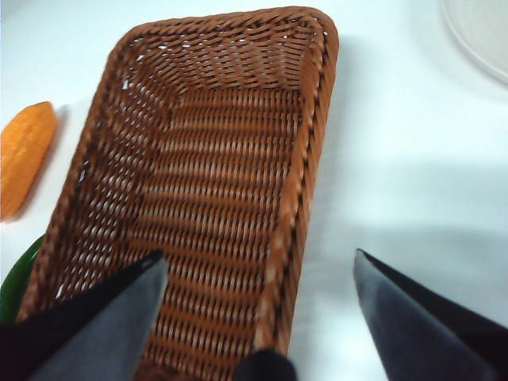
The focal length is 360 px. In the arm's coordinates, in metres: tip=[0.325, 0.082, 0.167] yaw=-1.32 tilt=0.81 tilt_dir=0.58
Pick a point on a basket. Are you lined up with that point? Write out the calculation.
Basket: pixel (213, 182)
Spot straight below the gripper: (325, 307)
Offset right in the image: about -0.084 m
Offset up in the image: about 0.097 m
Image right, in the arm's axes = (cos(yaw), sin(yaw)) = (cos(-1.32), sin(-1.32)) = (0.248, -0.969)
Image up, in the arm's axes = (-sin(yaw), cos(yaw)) = (0.969, 0.248)
Move = offset right * image right + offset up * image up = -0.084 * (0.248, -0.969) + 0.097 * (0.969, 0.248) = (0.073, 0.105) m
Goal = tip + move = (0.325, 0.082) + (0.073, 0.105) = (0.398, 0.187) m
Length of the move = sqrt(0.073^2 + 0.105^2) = 0.128 m
Lined up (within 0.02 m)? 0.128 >= 0.02, so no
